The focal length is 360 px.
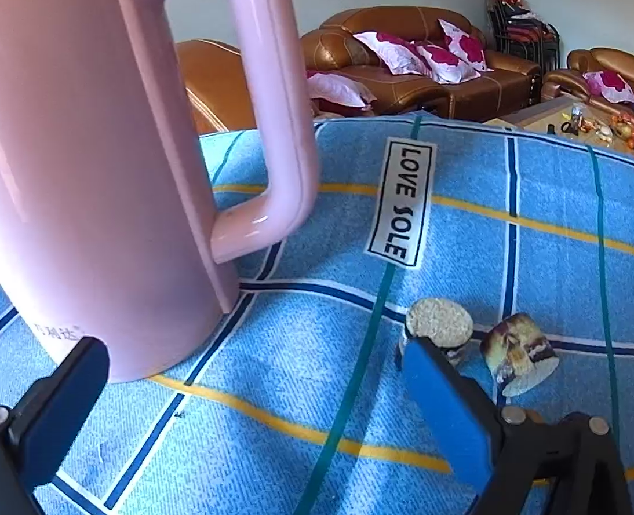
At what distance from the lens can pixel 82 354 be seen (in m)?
0.082

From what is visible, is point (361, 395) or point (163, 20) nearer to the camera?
point (163, 20)

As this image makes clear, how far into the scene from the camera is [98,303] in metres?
0.134

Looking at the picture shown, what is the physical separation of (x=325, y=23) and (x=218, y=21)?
0.776 meters

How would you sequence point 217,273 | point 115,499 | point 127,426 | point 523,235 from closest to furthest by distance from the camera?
point 115,499
point 127,426
point 217,273
point 523,235

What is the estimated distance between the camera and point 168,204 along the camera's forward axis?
0.143 metres

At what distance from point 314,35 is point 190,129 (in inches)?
91.36

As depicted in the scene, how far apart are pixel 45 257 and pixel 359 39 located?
7.503 feet

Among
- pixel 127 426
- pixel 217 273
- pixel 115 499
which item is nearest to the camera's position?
pixel 115 499

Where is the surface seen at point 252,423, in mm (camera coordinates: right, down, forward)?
(-26, 74, 144)

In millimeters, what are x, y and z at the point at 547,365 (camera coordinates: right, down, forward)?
(110, 51, 135)

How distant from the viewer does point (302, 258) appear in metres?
0.226

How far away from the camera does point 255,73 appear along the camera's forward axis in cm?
12.1

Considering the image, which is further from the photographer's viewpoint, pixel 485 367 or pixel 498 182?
pixel 498 182

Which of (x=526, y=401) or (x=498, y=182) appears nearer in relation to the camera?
(x=526, y=401)

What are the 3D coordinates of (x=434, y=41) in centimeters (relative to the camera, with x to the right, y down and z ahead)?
(98.8, -163.2, 228.6)

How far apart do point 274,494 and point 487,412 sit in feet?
0.301

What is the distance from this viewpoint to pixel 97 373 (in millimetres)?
89

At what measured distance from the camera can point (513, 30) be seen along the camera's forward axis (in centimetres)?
263.4

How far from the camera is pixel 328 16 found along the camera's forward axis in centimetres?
211.1

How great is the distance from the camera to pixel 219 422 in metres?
0.143

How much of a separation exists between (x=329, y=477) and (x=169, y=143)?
0.155m

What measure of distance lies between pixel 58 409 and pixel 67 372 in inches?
0.48
